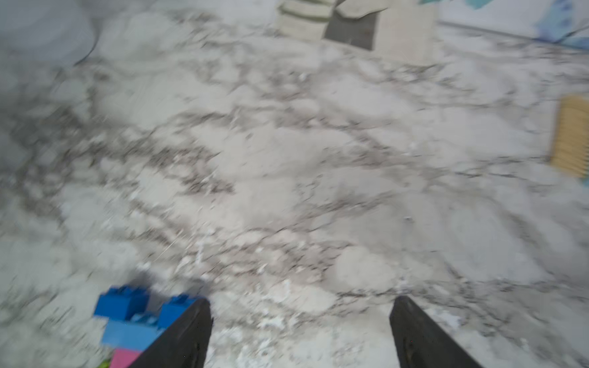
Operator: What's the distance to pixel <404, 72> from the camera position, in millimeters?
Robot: Estimated at 329 millimeters.
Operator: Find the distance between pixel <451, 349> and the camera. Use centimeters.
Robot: That's 6.6 centimeters.
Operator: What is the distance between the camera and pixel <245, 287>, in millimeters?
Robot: It's roughly 246 millimeters from the lens.
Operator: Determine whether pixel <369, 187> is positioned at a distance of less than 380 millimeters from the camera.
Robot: Yes
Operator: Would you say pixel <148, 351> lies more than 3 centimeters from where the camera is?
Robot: Yes
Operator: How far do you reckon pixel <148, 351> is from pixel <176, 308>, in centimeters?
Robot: Best guess: 17.7 centimeters.
